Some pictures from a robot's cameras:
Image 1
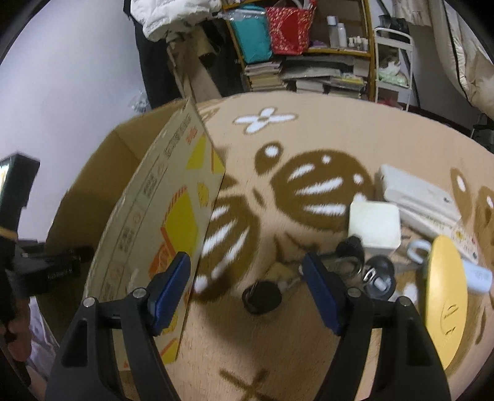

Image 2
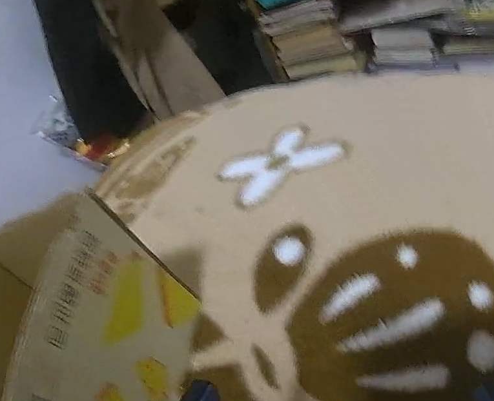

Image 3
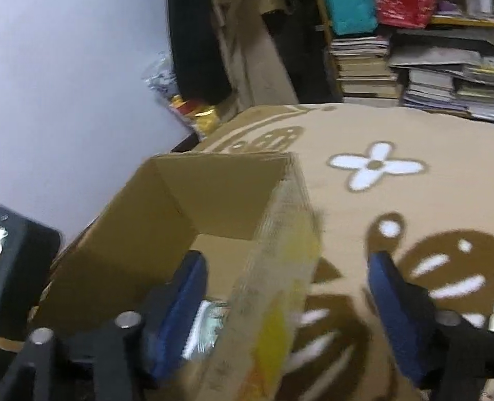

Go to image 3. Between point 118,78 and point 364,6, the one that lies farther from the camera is point 118,78.
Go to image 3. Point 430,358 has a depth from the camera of 6.3 centimeters.
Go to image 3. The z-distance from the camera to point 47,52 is 82.7 centimeters.
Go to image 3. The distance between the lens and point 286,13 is 97.8 centimeters.
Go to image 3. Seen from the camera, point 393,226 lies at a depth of 26.5 centimeters.
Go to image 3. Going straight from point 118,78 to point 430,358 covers 121.3 centimeters.
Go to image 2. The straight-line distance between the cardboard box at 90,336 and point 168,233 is 16.2 centimeters.
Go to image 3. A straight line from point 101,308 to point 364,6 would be 95.8 centimeters long.
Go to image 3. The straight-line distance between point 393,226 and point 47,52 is 111.9 centimeters.
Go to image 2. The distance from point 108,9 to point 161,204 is 77.2 centimeters.
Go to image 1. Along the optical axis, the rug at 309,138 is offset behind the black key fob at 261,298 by 10.4 centimeters.
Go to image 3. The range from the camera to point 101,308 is 23.2 centimeters.
